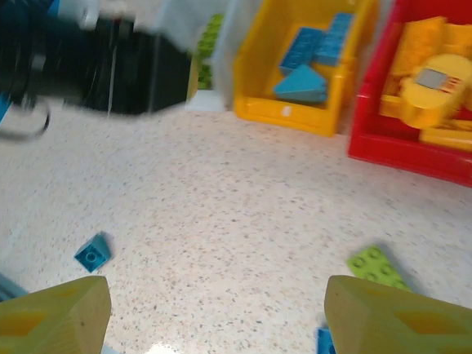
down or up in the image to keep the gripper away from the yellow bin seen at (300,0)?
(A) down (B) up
A
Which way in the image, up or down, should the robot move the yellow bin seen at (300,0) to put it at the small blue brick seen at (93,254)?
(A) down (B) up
A
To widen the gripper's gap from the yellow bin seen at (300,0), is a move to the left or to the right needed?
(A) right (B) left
B
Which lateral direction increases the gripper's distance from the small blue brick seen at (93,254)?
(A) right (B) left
A
